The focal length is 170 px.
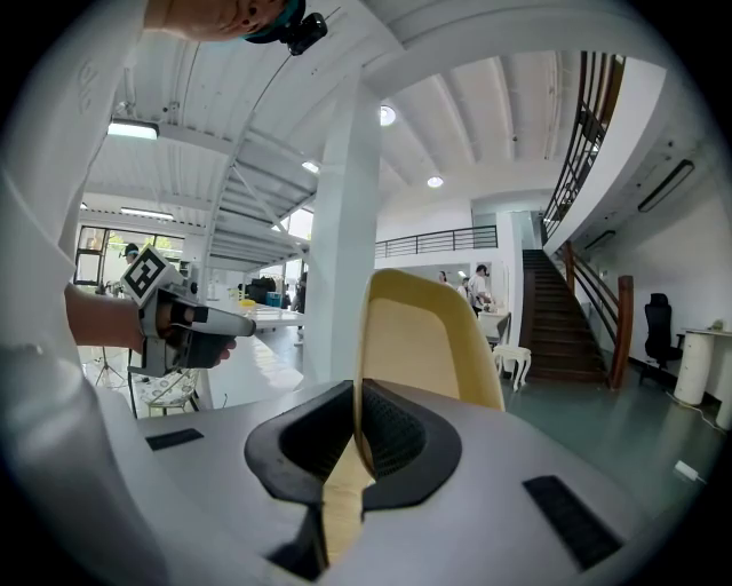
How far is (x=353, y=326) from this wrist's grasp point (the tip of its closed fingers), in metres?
0.661

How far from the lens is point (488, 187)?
14.628ft

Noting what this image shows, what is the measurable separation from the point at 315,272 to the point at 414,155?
6.094 meters

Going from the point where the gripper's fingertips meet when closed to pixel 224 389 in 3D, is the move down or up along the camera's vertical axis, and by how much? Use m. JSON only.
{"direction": "down", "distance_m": 0.471}

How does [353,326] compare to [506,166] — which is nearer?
[353,326]

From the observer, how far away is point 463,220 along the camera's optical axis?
16.798 feet

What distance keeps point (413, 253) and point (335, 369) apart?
6.123m

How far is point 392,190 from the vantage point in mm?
6591

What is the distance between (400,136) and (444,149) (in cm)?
153.5

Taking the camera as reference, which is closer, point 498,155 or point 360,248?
point 360,248

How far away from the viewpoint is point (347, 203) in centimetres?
70.0

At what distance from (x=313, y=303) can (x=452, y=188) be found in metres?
6.777

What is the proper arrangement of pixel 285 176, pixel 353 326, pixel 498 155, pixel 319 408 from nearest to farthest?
pixel 319 408 < pixel 353 326 < pixel 285 176 < pixel 498 155

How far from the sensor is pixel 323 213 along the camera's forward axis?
760mm

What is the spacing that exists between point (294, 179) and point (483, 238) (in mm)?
5854

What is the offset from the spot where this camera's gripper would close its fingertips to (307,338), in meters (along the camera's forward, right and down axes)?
(0.671, -0.274, 0.164)

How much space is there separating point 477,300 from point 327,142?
10.028 ft

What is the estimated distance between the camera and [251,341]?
4.929 ft

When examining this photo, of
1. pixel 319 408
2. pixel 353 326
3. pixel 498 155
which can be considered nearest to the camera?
pixel 319 408

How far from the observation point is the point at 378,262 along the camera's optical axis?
7.111 m

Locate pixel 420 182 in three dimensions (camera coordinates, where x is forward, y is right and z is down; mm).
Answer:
(5956, 2138, -4358)

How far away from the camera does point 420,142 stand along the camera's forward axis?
12.994 feet

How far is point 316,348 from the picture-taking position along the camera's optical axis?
0.724 metres

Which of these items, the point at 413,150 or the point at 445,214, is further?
the point at 445,214

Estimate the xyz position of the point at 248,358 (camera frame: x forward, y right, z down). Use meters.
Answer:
(1.127, -0.906, 0.511)

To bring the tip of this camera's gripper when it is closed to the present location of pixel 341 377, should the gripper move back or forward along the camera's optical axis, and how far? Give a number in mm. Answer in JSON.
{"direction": "forward", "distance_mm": 600}

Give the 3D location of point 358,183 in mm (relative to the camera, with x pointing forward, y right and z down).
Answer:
(749, -37, -527)
